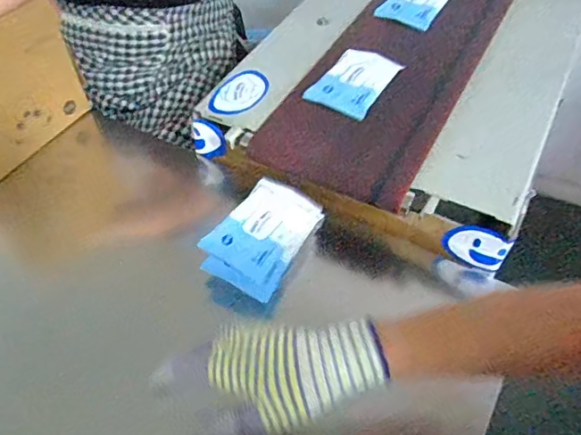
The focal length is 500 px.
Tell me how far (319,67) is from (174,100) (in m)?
0.30

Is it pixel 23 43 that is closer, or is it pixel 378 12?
pixel 23 43

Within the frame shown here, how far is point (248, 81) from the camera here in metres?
0.73

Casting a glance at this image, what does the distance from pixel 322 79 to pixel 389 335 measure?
364 mm

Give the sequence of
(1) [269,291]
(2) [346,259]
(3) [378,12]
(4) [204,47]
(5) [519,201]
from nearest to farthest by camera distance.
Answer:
1. (1) [269,291]
2. (5) [519,201]
3. (2) [346,259]
4. (3) [378,12]
5. (4) [204,47]

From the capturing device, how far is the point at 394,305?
2.318 feet

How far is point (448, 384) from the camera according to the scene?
1.741ft

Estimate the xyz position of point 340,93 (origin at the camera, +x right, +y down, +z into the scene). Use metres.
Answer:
(0.066, -0.165, 0.690)

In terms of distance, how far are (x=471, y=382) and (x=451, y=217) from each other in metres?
0.19

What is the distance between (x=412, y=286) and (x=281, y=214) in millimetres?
226

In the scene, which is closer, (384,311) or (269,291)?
(269,291)

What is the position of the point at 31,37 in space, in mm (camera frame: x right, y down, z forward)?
(-349, -242, 681)

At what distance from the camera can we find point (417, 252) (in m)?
0.67

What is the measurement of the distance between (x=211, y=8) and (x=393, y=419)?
2.655 ft

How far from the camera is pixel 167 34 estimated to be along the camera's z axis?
3.058 ft

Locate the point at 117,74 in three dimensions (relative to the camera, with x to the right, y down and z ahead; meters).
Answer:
(-0.313, -0.257, 0.914)

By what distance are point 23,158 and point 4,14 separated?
0.668 feet

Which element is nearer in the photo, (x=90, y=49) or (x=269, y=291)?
(x=269, y=291)

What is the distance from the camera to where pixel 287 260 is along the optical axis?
0.58 meters

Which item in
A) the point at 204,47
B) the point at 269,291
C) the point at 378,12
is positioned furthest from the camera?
the point at 204,47

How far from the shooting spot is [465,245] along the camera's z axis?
23.93 inches

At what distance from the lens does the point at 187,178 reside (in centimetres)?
98.2

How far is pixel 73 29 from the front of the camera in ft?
2.99
